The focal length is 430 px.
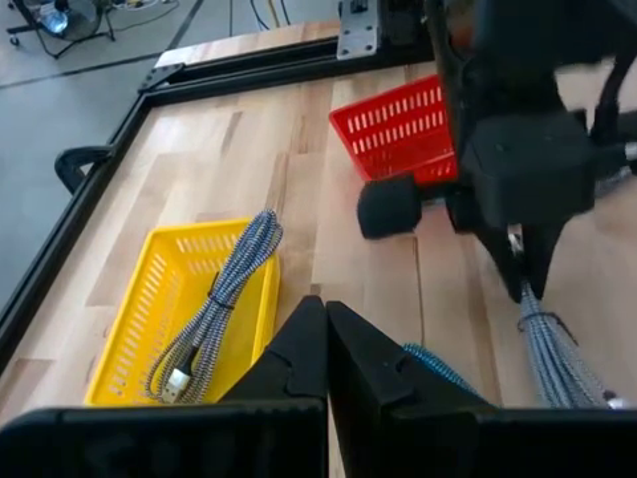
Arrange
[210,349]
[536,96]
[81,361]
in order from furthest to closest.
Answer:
[81,361]
[210,349]
[536,96]

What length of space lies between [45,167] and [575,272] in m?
2.83

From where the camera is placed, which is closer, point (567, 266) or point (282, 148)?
point (567, 266)

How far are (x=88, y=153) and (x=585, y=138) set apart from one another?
0.55 meters

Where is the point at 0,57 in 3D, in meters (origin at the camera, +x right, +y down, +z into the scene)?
(-3.000, -1.711, 3.842)

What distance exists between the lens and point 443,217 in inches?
15.24

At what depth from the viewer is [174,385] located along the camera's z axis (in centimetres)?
28.7

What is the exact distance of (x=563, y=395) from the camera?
256 mm

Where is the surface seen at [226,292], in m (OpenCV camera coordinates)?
(-0.067, 0.039, 0.305)

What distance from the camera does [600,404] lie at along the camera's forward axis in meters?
0.25

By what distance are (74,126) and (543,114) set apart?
10.139 feet

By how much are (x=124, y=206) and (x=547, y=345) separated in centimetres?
45.0

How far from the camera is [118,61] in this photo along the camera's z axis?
126.46 inches

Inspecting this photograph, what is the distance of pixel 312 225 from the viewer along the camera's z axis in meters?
0.42

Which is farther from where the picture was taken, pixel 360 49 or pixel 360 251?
pixel 360 49

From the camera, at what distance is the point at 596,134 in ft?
0.67

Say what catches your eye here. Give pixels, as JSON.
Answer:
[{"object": "similar braided cable", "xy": [216, 299]}]

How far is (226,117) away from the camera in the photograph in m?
0.58
